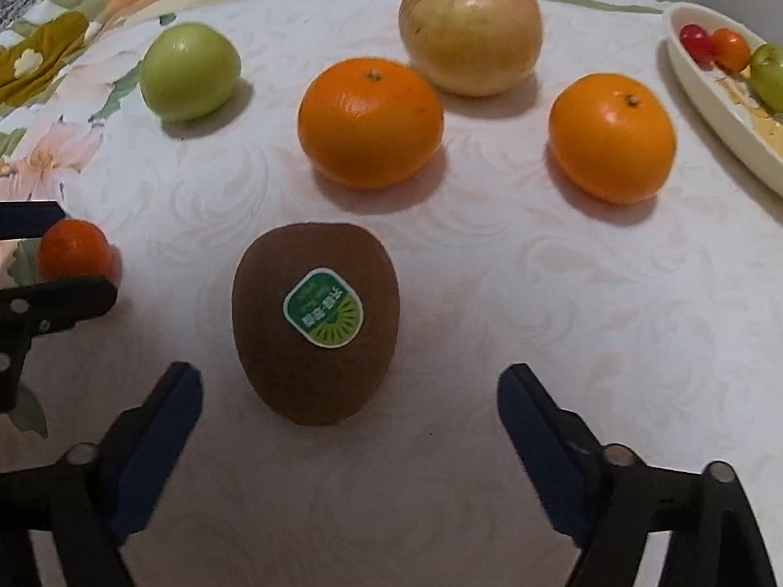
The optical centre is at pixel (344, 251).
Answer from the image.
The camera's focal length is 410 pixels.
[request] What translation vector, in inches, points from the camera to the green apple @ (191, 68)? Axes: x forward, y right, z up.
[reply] (6.8, -2.9, 3.6)
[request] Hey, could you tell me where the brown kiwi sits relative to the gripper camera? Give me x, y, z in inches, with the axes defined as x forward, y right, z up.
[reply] (4.2, -0.4, -1.3)
